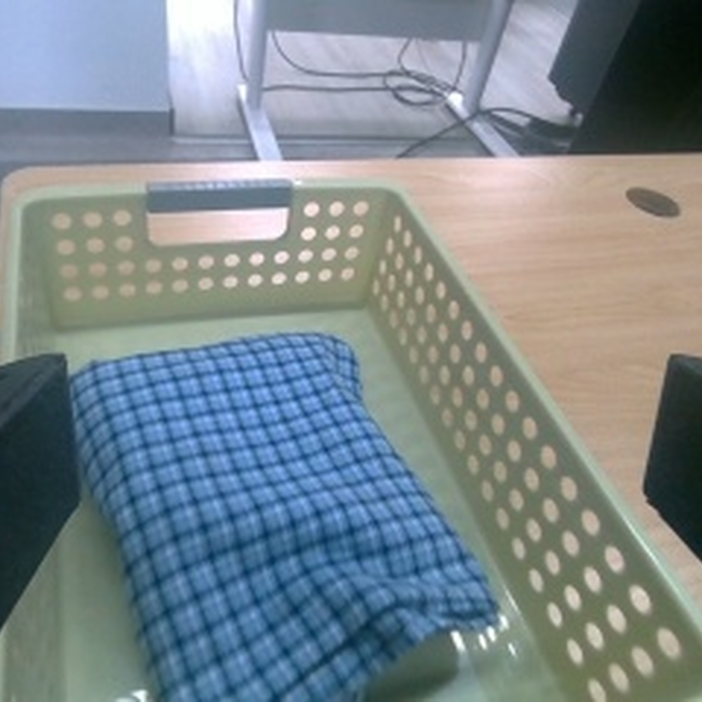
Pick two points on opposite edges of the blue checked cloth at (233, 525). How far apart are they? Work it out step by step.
Real span ~ 12.5 cm
Edge pixels: (123, 562), (406, 468)
Span in pixels = sqrt((406 - 123)**2 + (562 - 468)**2) = 298 px
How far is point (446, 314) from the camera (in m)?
0.32
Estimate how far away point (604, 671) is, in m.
0.23
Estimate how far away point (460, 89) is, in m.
2.31
